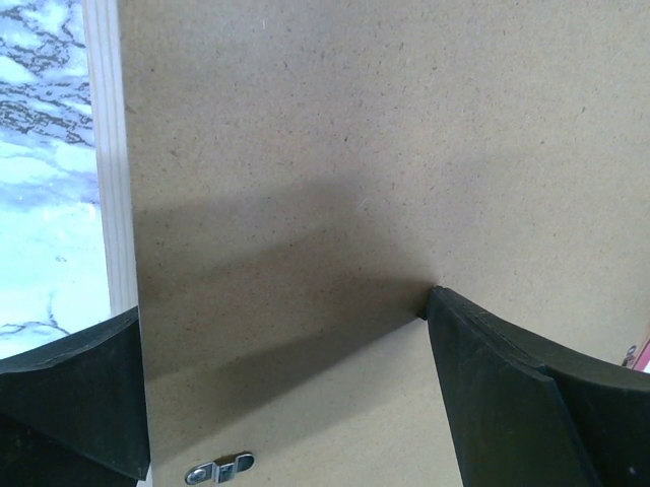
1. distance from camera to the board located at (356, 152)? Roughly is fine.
111 mm
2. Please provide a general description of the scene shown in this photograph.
The photograph shows a close view of a flat, speckled brown panel with a pale wooden strip along its left side and a small metal fitting near the bottom. Two dark gripper fingers extend into the view from below and cast soft shadows on the panel. A white and grey marbled surface is visible at the left edge.
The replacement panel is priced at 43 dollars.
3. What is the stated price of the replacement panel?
The stated price of the replacement panel is 43 dollars.
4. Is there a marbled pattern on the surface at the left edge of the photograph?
Yes, the surface at the left edge has a marbled pattern.
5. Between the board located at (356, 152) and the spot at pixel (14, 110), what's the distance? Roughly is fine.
120 mm
